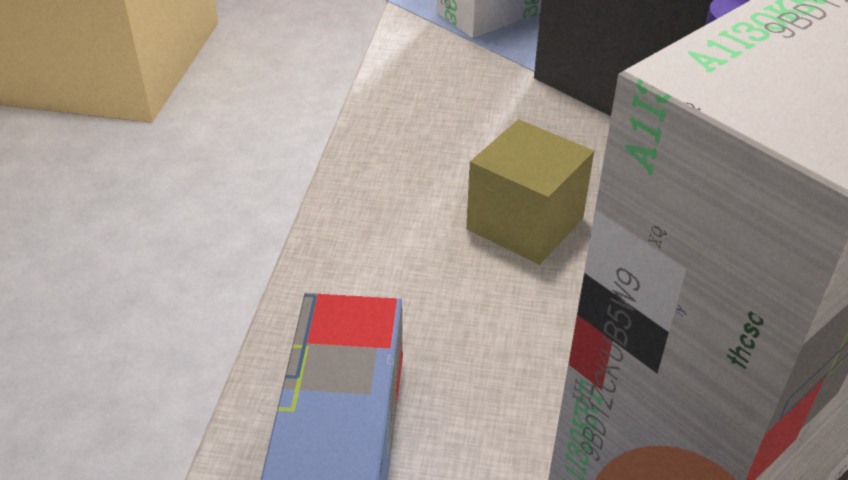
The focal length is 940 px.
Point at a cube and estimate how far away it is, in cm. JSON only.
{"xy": [528, 190], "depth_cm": 43.1}
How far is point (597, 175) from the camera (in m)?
0.505
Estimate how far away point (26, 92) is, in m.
1.944
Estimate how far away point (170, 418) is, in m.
1.400
